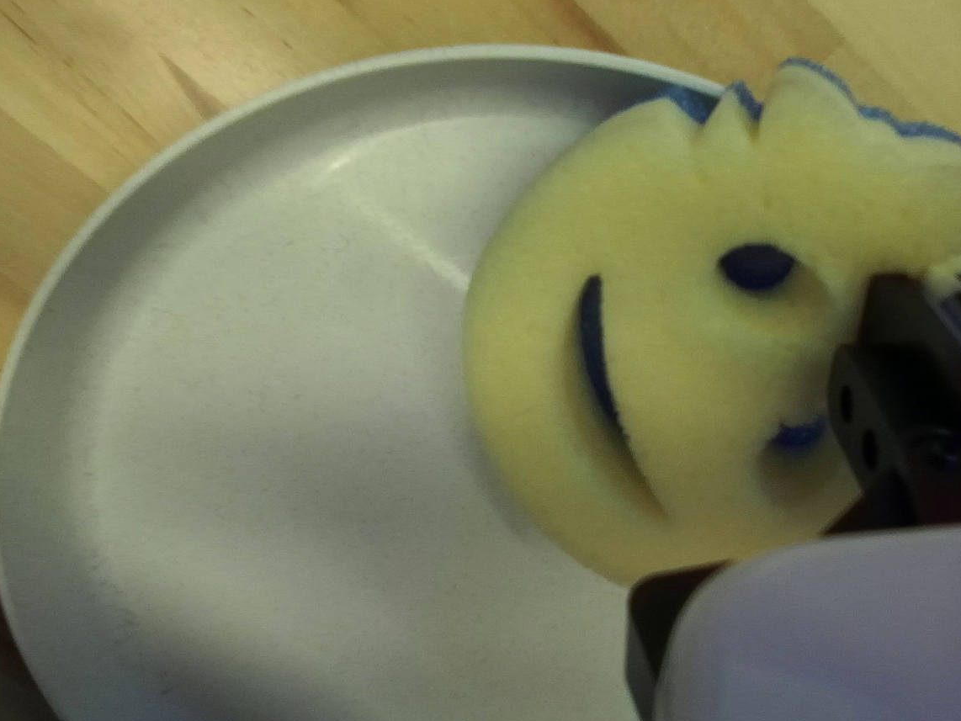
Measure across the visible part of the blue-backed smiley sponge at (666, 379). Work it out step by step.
Actual span ≈ 10.6 cm
Edges: (575, 557), (827, 70)
Span in the image = √((827 − 575)² + (557 − 70)²) = 548 px
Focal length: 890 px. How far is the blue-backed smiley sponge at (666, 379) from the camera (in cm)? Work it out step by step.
Distance from the camera = focal length × actual span / span in the image = 890 × 10.6 / 548 = 17.2 cm
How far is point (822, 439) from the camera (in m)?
0.17
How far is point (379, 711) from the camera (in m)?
0.26
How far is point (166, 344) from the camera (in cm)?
22.1
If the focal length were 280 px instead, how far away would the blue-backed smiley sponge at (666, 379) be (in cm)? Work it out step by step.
Distance from the camera = focal length × actual span / span in the image = 280 × 10.6 / 548 = 5.4 cm
